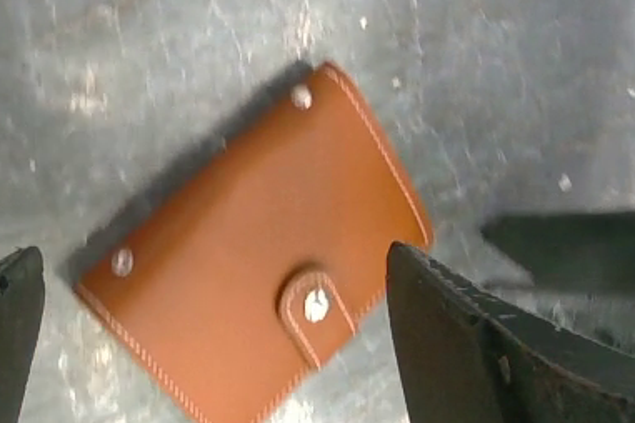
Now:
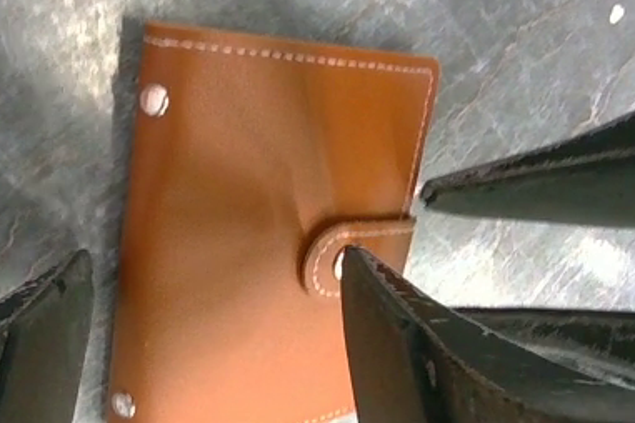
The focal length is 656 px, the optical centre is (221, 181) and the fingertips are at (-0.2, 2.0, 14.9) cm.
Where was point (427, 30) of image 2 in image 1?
[425, 154]
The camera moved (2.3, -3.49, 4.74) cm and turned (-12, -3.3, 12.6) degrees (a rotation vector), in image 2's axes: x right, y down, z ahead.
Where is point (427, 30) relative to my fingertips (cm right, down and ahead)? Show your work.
Match in image 1: (425, 154)
Lens distortion: small
Corrected for the turn = (425, 154) rotated by (12, 3.3, -12.6) degrees = (449, -39)
Parallax in y = -39 - 30 = -69 px
Pixels from centre = -39 - 181 = -220 px
Depth = (focal length * move down - pixels from centre * move ahead) / parallax = (656 * (-3.49) - (-220) * 4.74) / (-69) = (-2289.44 - (-1042.8)) / (-69) = -1246.64 / (-69) = 18.1 cm
Right of the camera = (x - centre x) * depth / focal length = (427 - 221) * 18.1 / 656 = 5.7 cm
Down from the camera = (y - centre y) * depth / focal length = (30 - 181) * 18.1 / 656 = -4.2 cm
Offset = (right, down, depth) - fingertips = (5.7, -4.2, 18.1) - (-0.2, 2.0, 14.9) = (5.9, -6.2, 3.2) cm
Between the fingers? no
